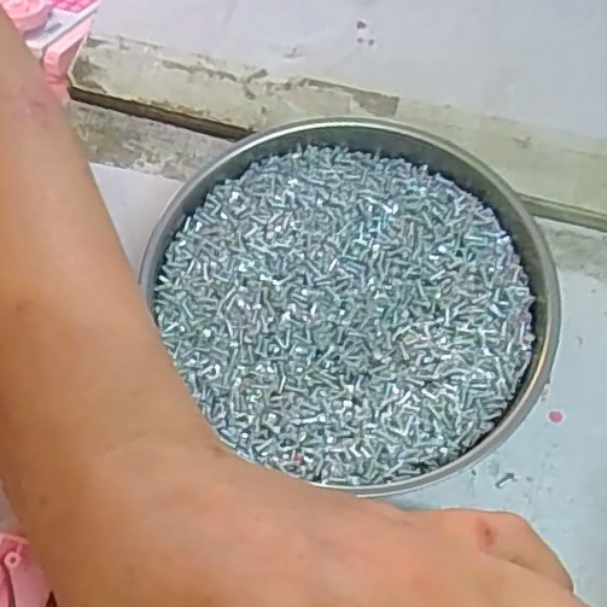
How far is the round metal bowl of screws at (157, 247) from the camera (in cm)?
25.3
